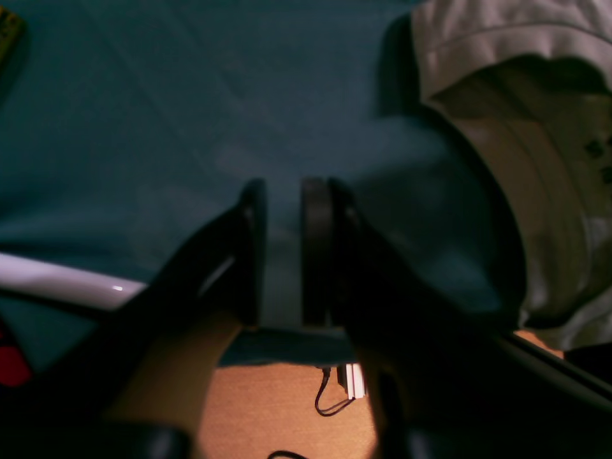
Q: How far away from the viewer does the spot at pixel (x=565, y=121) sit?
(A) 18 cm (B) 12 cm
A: A
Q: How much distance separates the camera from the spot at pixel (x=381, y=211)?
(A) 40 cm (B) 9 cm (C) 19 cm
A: C
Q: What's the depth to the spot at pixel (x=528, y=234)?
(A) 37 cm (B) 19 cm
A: B
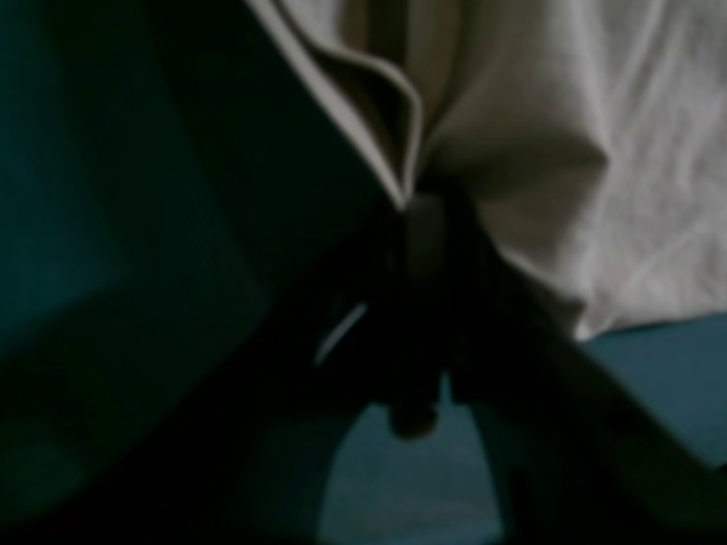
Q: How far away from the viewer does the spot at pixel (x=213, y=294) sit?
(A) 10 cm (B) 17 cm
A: A
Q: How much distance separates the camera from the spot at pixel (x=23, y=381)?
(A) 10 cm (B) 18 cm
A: A
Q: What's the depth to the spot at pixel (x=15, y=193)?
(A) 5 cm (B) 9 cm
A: B
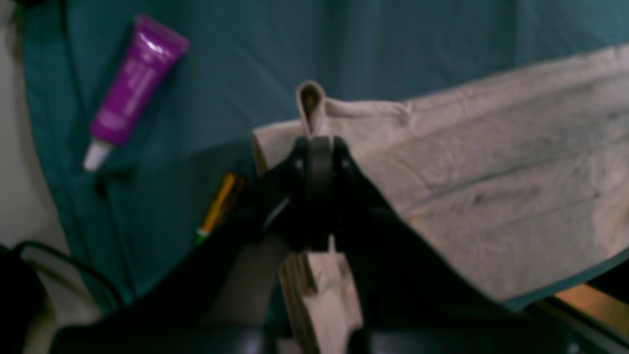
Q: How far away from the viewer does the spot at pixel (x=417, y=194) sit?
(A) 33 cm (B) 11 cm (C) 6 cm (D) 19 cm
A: D
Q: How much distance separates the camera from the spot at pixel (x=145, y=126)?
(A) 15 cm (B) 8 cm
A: A
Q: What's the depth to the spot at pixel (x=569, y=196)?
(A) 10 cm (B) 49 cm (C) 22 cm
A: C
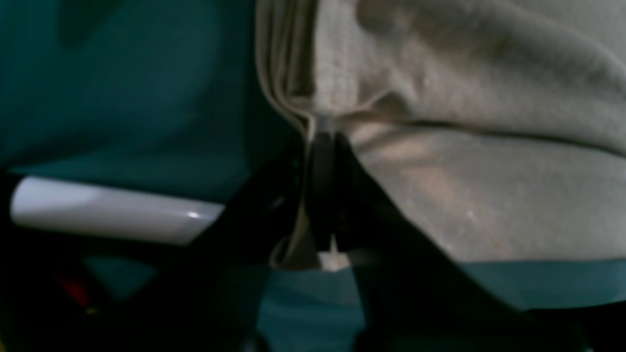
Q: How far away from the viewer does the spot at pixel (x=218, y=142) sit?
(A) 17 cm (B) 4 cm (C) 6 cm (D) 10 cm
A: D
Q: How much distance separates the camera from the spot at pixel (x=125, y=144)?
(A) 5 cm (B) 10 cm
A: B
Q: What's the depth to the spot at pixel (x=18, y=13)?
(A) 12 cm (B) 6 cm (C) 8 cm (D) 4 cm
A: C
